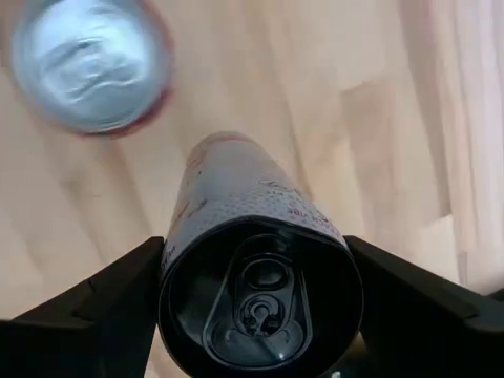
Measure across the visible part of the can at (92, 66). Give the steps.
Physical size: about 10.5 cm
Edges: (13, 66), (168, 66)
Size in the image = 168 - 13 = 155 px
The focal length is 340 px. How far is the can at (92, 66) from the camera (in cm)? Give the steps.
Depth = focal length * physical size / size in the image = 340 * 10.5 / 155 = 23.0 cm
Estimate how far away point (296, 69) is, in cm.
26.8
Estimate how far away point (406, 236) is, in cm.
33.1
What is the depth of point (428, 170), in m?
0.317
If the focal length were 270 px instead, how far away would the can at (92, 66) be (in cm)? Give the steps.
Depth = focal length * physical size / size in the image = 270 * 10.5 / 155 = 18.3 cm
